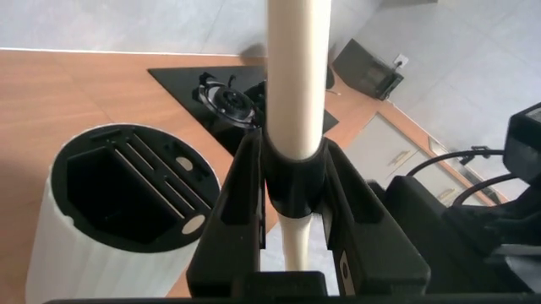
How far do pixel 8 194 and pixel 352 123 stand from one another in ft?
3.90

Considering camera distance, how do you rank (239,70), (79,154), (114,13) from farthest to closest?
(239,70) → (114,13) → (79,154)

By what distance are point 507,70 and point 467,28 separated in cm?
31.3

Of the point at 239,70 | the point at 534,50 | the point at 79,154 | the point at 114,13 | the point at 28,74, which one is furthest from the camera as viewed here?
the point at 534,50

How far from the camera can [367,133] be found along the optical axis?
6.022 ft

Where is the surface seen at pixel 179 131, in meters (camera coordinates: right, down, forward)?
(-0.183, -0.047, 0.561)

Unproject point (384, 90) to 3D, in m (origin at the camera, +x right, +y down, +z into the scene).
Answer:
(0.726, -0.400, 1.723)

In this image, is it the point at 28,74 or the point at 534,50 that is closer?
the point at 28,74

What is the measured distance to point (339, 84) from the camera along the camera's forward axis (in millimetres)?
1589

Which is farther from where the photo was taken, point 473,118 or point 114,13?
point 473,118

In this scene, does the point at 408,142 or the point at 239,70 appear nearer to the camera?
the point at 239,70

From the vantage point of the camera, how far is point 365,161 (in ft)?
6.30

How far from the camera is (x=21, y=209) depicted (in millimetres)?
309

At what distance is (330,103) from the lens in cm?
126.1

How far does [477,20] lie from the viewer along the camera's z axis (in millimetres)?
1466

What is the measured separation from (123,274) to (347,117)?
1226 mm

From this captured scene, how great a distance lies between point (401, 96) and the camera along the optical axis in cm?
177.7

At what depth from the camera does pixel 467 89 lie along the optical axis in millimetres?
1588

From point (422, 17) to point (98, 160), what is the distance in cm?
189.2

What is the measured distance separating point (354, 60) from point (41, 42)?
61.04 inches

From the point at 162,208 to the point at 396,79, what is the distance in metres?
1.75

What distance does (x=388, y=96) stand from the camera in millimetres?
1775

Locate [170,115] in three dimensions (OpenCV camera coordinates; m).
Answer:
(-0.209, -0.083, 0.582)
